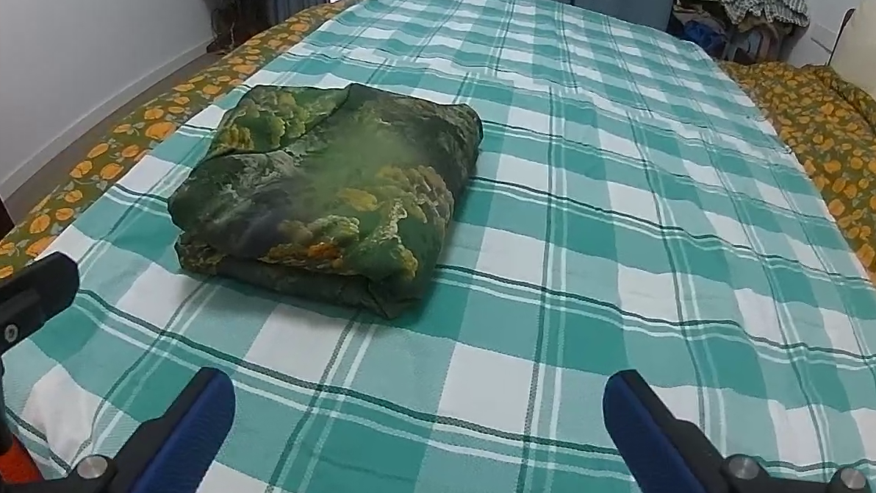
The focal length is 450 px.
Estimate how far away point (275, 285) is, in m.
0.424
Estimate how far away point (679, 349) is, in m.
0.409
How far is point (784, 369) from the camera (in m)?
0.386
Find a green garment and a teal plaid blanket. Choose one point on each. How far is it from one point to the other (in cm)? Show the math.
Green garment: pixel (316, 194), depth ≈ 41.3 cm
Teal plaid blanket: pixel (418, 486), depth ≈ 29.7 cm
Offset across the image ≈ 24.3 cm
Depth offset = 41.3 - 29.7 = 11.6 cm
Straight-line distance = √(offset across the image² + depth offset²) = √(24.3² + 11.6²) = 26.9 cm
